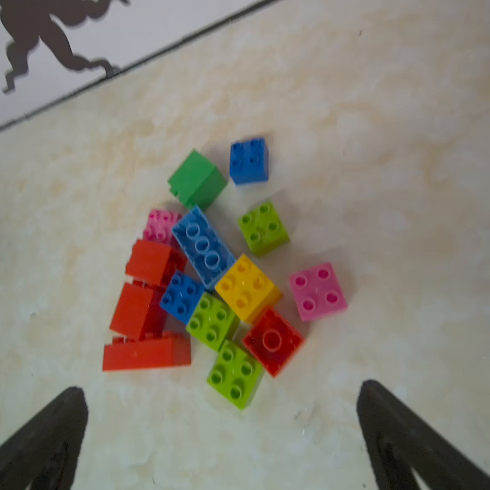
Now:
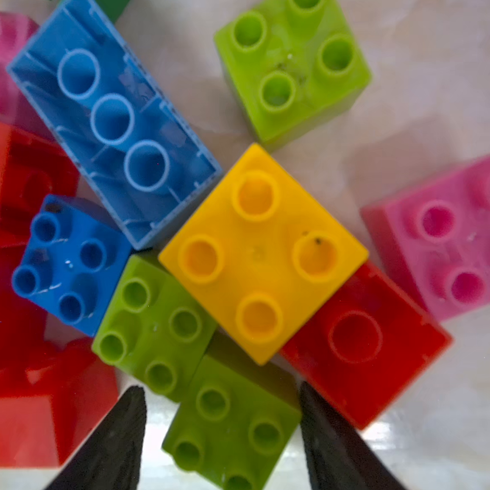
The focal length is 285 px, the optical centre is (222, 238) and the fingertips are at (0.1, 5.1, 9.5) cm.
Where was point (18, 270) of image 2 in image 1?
[163, 295]
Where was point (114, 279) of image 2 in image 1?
[197, 300]
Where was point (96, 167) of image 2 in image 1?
[195, 260]
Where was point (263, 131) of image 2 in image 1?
[250, 249]
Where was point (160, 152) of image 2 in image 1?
[217, 255]
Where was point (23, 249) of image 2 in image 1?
[166, 289]
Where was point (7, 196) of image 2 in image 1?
[165, 270]
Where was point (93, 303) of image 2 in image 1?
[188, 308]
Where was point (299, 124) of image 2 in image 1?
[263, 247]
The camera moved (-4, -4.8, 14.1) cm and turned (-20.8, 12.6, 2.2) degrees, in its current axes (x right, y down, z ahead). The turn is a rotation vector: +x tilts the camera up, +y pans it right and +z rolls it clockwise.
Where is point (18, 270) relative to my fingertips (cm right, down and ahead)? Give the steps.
Same point in image 1: (163, 295)
Lens distortion: small
With the camera's turn undone = (163, 295) rotated by (20.8, -12.6, -2.2) degrees = (94, 194)
Parallax in x = 94 - 18 = 76 px
Pixels from centre = 94 - 222 = -128 px
Depth = (focal length * move right - pixels from centre * move ahead) / parallax = (285 * (-4) - (-128) * 14.1) / 76 = (-1140 - (-1804.8)) / 76 = 664.8 / 76 = 8.7 cm
Right of the camera = (x - centre x) * depth / focal length = (18 - 222) * 8.7 / 285 = -6.2 cm
Down from the camera = (y - centre y) * depth / focal length = (270 - 238) * 8.7 / 285 = 1.0 cm
Offset = (right, down, depth) - fingertips = (-6.2, 1.0, 8.7) - (0.1, 5.1, 9.5) = (-6.3, -4.1, -0.8) cm
Between the fingers? no
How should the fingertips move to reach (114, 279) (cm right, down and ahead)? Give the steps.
Same point in image 1: (197, 300)
Lens distortion: small, but non-square pixels can throw off triangulation
Depth ~ 8.8 cm
Right of the camera = (x - centre x) * depth / focal length = (114 - 222) * 8.8 / 285 = -3.3 cm
Down from the camera = (y - centre y) * depth / focal length = (279 - 238) * 8.8 / 285 = 1.3 cm
Offset = (right, down, depth) - fingertips = (-3.3, 1.3, 8.8) - (0.1, 5.1, 9.5) = (-3.4, -3.8, -0.7) cm
Between the fingers? no
